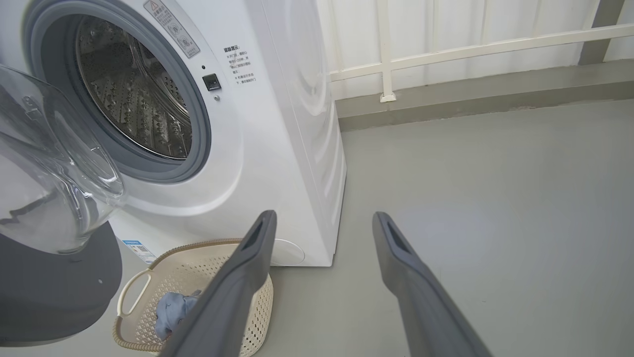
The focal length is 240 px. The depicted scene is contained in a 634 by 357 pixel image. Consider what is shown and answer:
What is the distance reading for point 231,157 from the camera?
41.7 cm

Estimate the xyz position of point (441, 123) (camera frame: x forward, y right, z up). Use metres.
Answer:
(0.989, 0.503, 0.224)

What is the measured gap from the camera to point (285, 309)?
514 millimetres

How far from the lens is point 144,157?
51.1 cm

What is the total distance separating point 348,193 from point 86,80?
0.674m

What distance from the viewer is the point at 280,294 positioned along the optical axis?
544 millimetres

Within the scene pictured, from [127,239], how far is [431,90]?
4.103ft

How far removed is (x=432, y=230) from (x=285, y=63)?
0.495 meters

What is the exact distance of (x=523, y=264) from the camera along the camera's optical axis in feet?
1.545

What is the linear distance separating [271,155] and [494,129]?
2.876ft

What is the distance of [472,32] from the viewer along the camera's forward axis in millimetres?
921

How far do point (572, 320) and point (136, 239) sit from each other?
91.4cm

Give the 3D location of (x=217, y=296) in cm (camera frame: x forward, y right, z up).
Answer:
(6.1, -2.5, -3.0)

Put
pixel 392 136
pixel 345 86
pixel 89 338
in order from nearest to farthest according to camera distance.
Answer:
pixel 89 338 → pixel 392 136 → pixel 345 86

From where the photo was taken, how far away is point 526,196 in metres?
0.599

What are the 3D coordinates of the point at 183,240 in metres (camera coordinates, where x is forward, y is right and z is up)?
(0.574, -0.316, -0.146)

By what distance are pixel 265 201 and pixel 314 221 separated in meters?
0.098

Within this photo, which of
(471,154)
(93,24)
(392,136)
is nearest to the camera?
(93,24)

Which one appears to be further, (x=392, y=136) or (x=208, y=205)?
(x=392, y=136)

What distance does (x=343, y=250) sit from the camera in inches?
23.71

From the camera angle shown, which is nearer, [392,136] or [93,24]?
[93,24]

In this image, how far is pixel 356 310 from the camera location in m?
0.481
